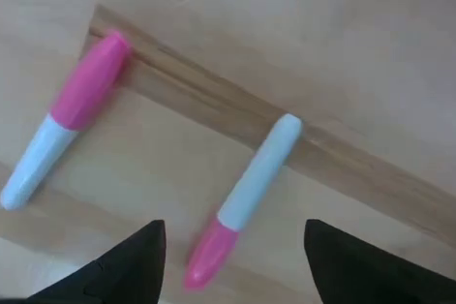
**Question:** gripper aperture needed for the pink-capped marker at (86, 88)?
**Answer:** 1.2 centimeters

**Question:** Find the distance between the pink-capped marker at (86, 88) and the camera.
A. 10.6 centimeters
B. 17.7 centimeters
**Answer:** A. 10.6 centimeters

